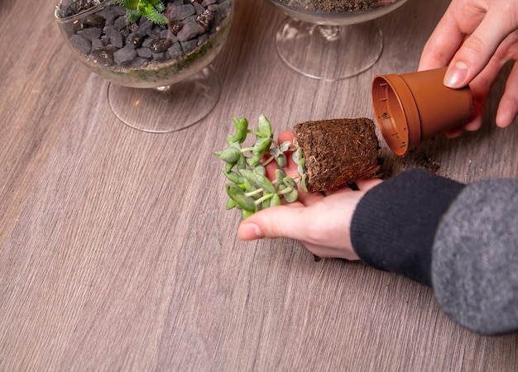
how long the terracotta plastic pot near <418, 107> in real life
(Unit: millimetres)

It comes to about 73 mm.

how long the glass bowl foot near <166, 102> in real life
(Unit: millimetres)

It comes to about 93 mm.

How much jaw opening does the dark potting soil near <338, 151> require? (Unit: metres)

The dark potting soil near <338, 151>: about 0.056 m.

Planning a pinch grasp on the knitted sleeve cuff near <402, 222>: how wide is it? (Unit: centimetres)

That'd be about 7.1 cm.

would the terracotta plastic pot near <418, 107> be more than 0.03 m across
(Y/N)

Y

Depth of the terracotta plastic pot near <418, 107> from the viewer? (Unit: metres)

It's roughly 0.595 m from the lens.

